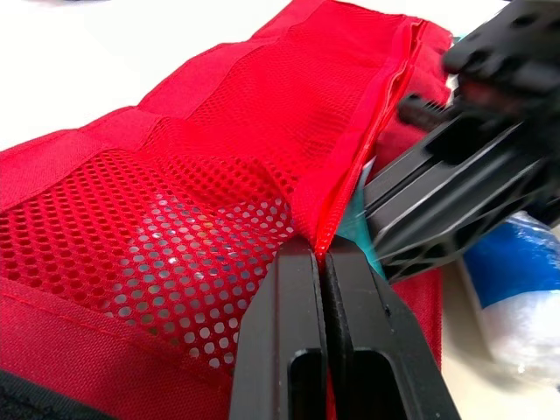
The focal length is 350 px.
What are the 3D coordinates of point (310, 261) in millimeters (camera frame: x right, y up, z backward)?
(6, -10, -75)

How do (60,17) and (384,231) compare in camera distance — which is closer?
(384,231)

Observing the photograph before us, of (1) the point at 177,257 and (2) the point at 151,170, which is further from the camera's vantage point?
(2) the point at 151,170

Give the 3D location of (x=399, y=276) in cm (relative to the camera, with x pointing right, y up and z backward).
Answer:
(3.6, -1.9, -10.6)

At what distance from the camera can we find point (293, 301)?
0.208 ft

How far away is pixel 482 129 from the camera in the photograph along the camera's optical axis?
0.099 m

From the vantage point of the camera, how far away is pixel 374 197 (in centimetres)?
10.2

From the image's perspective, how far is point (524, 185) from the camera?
93 mm

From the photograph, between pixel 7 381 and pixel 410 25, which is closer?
pixel 7 381

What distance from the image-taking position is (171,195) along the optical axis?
0.127 m

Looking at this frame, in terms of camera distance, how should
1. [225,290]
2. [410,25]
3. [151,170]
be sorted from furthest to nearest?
[410,25]
[151,170]
[225,290]

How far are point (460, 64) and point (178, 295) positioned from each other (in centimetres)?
10.8

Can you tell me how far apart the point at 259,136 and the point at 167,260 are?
0.074m

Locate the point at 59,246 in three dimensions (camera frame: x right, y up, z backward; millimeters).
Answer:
(-69, -10, -105)

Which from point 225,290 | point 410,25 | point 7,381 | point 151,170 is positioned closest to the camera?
point 7,381

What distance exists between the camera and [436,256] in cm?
10.1

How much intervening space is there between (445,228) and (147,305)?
8.4 centimetres

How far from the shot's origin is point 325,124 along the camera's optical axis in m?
0.159

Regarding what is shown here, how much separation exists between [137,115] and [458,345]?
0.561 ft

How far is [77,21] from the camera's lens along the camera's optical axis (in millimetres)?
283

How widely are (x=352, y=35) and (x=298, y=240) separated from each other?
195 mm

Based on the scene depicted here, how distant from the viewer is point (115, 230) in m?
0.113
